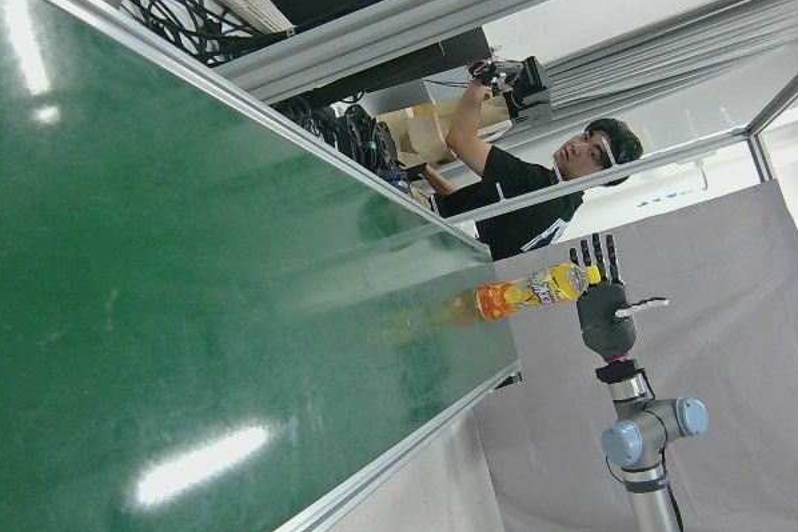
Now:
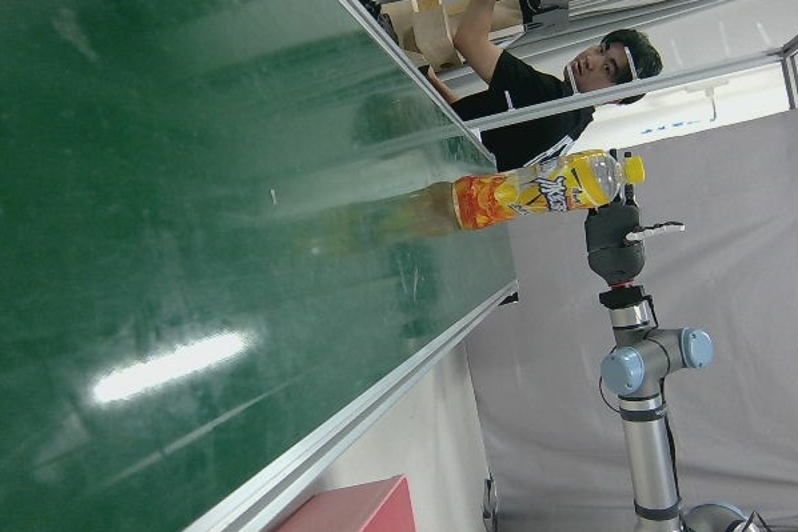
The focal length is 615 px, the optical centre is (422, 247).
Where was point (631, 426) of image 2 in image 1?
[637, 497]
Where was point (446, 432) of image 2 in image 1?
[460, 515]
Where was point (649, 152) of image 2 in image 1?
[633, 232]
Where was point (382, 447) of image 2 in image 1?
[394, 530]
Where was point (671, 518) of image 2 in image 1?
out of view
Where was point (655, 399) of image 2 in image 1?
[656, 469]
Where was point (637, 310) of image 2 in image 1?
[633, 382]
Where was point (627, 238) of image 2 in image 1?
[617, 314]
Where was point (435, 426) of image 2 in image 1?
[449, 508]
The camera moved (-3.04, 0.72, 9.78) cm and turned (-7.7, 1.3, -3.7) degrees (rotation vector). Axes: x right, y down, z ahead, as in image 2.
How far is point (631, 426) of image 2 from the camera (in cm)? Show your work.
In image 1: (637, 497)
Lens distortion: small
Without the rotation = (637, 497) rotated by (7.7, -1.3, 3.7) degrees = (599, 416)
Parallax in x = 599 − 631 = -32 px
Pixels from centre = 599 − 422 = 177 px
Depth = (focal length × move right − pixels from centre × move ahead) ÷ parallax = (615 × (-3.04) − 177 × 9.78) ÷ (-32) = (-1869.6 − 1731.06) ÷ (-32) = -3600.66 ÷ (-32) = 112.5 cm
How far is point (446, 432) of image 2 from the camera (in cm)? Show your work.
In image 1: (460, 515)
Lens distortion: small
Without the rotation = (460, 515) rotated by (7.7, -1.3, 3.7) degrees = (431, 423)
Parallax in x = 431 − 446 = -15 px
Pixels from centre = 431 − 422 = 9 px
Depth = (focal length × move right − pixels from centre × move ahead) ÷ parallax = (615 × (-3.04) − 9 × 9.78) ÷ (-15) = (-1869.6 − 88.02) ÷ (-15) = -1957.62 ÷ (-15) = 130.5 cm
